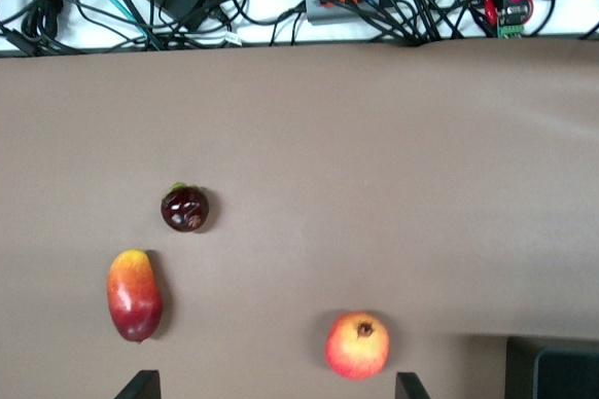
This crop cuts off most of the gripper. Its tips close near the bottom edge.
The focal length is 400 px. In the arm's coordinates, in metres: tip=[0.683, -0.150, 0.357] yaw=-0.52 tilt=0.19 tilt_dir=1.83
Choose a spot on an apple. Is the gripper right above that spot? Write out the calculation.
Apple: pixel (357, 339)
Where the gripper would land: (334, 302)
Error right in the image ≈ 0.030 m
Error up in the image ≈ -0.035 m
Image right, in the arm's axes = (cos(yaw), sin(yaw)) = (cos(-0.52), sin(-0.52)) = (0.868, -0.497)
Image up, in the arm's axes = (-sin(yaw), cos(yaw)) = (0.497, 0.868)
Move = error right * image right + error up * image up = 0.030 * (0.868, -0.497) + (-0.035) * (0.497, 0.868) = (0.009, -0.045) m
Goal = tip + move = (0.683, -0.150) + (0.009, -0.045) = (0.692, -0.195) m
Distance to move = sqrt(0.009^2 + (-0.045)^2) = 0.046 m
Lined up (within 0.02 m)? 0.046 >= 0.02, so no
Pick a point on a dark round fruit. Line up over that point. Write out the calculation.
Dark round fruit: pixel (183, 207)
Where the gripper would land: (334, 302)
Error right in the image ≈ -0.182 m
Error up in the image ≈ 0.126 m
Image right, in the arm's axes = (cos(yaw), sin(yaw)) = (cos(-0.52), sin(-0.52)) = (0.868, -0.497)
Image up, in the arm's axes = (-sin(yaw), cos(yaw)) = (0.497, 0.868)
Move = error right * image right + error up * image up = -0.182 * (0.868, -0.497) + 0.126 * (0.497, 0.868) = (-0.095, 0.200) m
Goal = tip + move = (0.683, -0.150) + (-0.095, 0.200) = (0.588, 0.050) m
Distance to move = sqrt((-0.095)^2 + 0.200^2) = 0.221 m
Lined up to begin with (within 0.02 m)? 0.221 >= 0.02, so no
